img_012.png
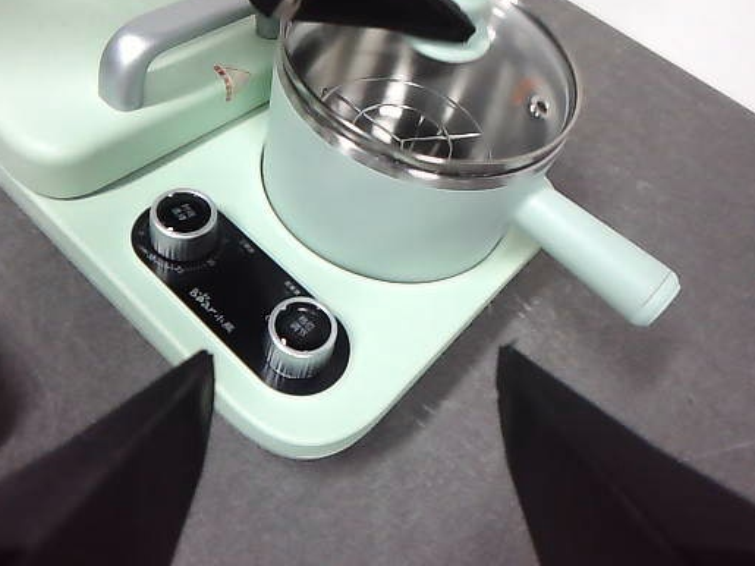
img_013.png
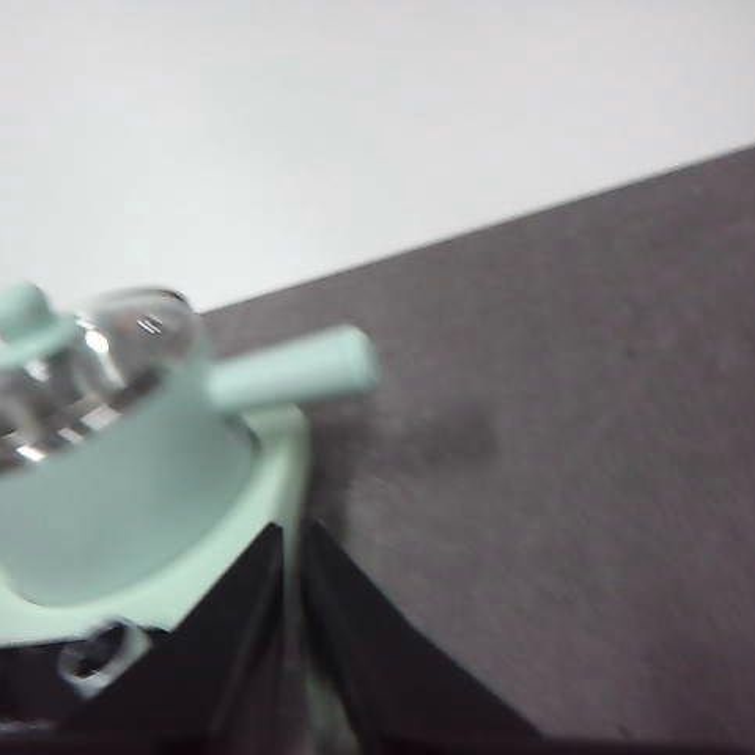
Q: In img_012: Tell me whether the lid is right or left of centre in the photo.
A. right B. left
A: A
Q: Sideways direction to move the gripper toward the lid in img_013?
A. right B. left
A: B
